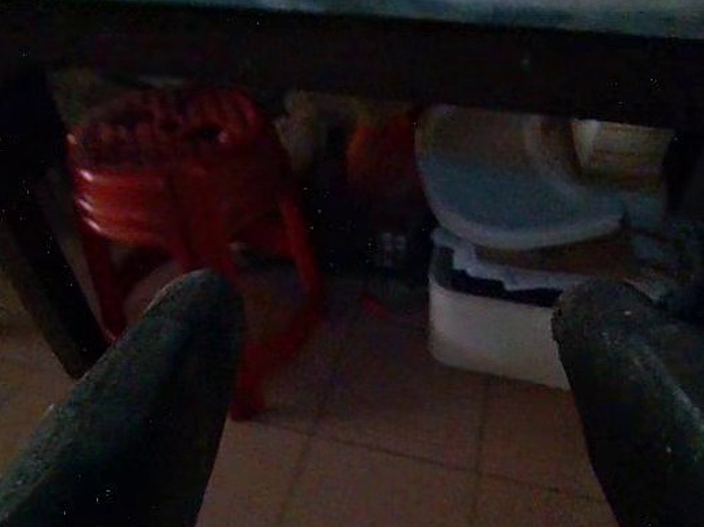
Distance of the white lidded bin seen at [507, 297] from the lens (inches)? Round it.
32 in.
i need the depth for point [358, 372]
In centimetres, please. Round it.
96 cm.
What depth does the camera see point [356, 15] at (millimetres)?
373 mm.
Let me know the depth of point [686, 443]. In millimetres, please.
62 mm.
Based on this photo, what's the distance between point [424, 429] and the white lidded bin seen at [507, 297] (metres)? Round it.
0.25 m.
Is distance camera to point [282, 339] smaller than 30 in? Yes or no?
No.
